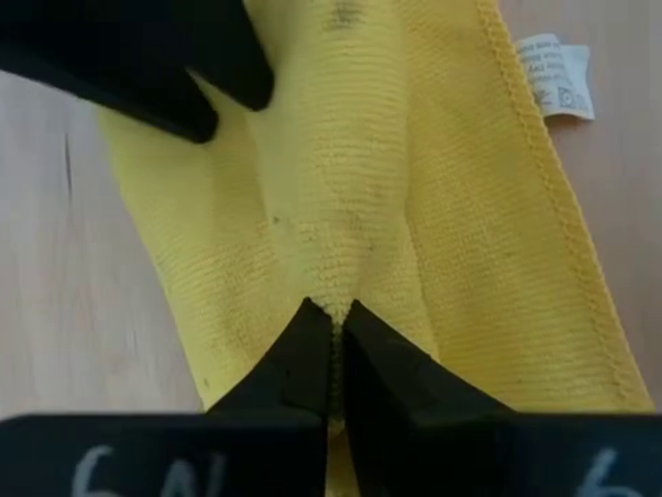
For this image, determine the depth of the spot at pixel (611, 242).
It's about 119 millimeters away.
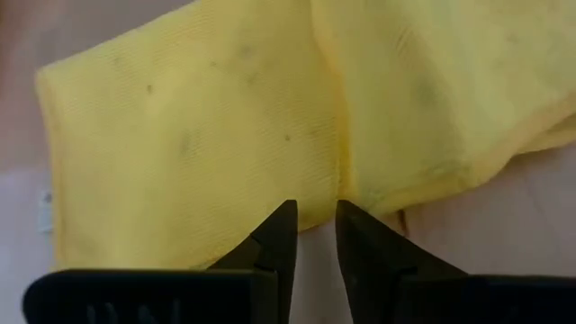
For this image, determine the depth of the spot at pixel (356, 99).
It's about 110 millimeters away.
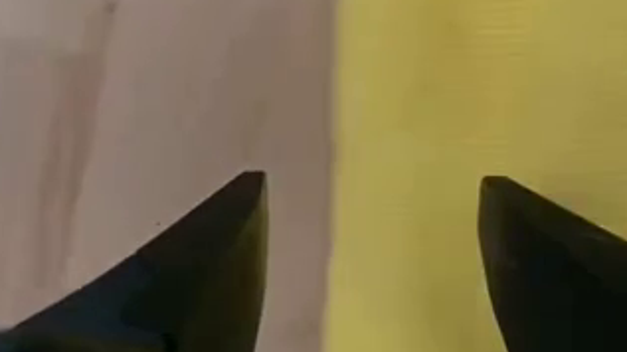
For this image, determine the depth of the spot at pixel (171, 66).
It's about 181 millimeters away.
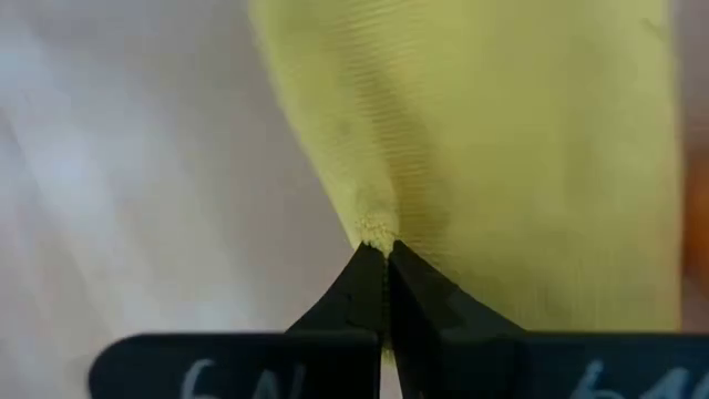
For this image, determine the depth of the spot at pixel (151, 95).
It's about 161 millimeters away.
